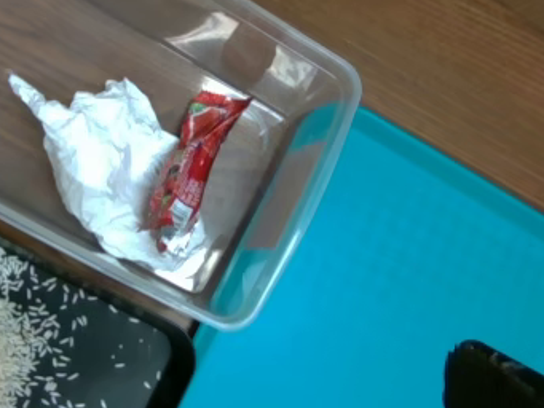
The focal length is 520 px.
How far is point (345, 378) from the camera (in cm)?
39.7
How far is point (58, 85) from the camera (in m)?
0.39
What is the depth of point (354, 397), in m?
0.40
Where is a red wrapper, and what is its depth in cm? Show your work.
Location: (216, 110)
Opposite edges: (167, 158), (208, 176)
Span in pixels = sqrt((208 - 167)**2 + (176 - 158)**2) = 45 px
Physical span ~ 3.1 cm
Distance = focal length * physical span / span in pixels = 520 * 3.1 / 45 = 35.8 cm
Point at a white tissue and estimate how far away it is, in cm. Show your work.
Location: (109, 145)
Opposite edges: (63, 198), (172, 149)
Span in pixels = sqrt((172 - 63)**2 + (198 - 149)**2) = 120 px
Physical span ~ 8.3 cm
Distance = focal length * physical span / span in pixels = 520 * 8.3 / 120 = 36.0 cm
